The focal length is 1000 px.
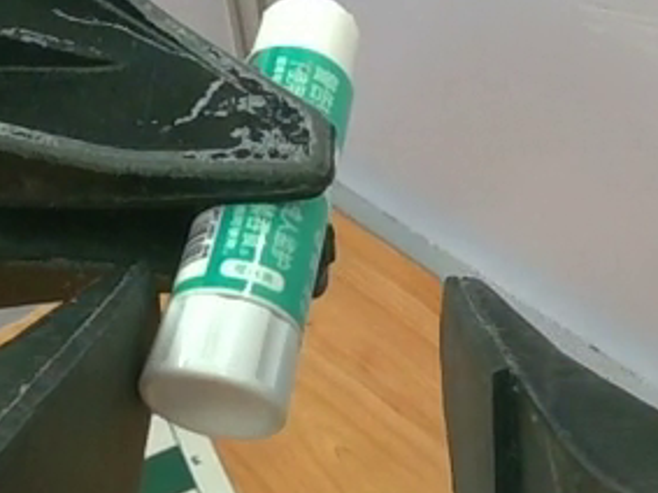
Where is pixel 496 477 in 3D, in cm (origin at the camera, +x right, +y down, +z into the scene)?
(1.6, 2.2, 9.6)

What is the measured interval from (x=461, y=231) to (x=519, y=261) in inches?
2.35

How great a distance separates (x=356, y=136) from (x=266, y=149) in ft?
2.164

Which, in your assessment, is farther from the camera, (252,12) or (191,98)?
(252,12)

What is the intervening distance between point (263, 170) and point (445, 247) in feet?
2.074

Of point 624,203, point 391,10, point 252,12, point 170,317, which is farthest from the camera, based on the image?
point 252,12

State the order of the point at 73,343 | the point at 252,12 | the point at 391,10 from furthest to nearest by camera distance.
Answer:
the point at 252,12 > the point at 391,10 > the point at 73,343

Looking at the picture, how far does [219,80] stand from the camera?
14.8 centimetres

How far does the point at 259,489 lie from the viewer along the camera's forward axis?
0.609 metres

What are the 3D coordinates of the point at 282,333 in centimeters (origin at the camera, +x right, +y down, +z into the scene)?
(-0.6, 1.1, 13.4)

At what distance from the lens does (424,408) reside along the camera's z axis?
0.642 metres

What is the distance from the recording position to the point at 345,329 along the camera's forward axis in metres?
0.705

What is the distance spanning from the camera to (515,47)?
597 millimetres

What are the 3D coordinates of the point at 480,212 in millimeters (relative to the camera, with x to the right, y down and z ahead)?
(108, -25, 713)

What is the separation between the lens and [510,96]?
2.039 feet

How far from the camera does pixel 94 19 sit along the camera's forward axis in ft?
0.511

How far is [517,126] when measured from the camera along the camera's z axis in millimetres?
632

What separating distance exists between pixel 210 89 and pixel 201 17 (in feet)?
2.181

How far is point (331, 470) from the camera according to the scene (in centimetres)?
61.3

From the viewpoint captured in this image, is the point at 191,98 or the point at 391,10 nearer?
the point at 191,98

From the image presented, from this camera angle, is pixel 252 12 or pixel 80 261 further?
pixel 252 12

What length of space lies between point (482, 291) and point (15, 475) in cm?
6.6

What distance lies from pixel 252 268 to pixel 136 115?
0.029 m
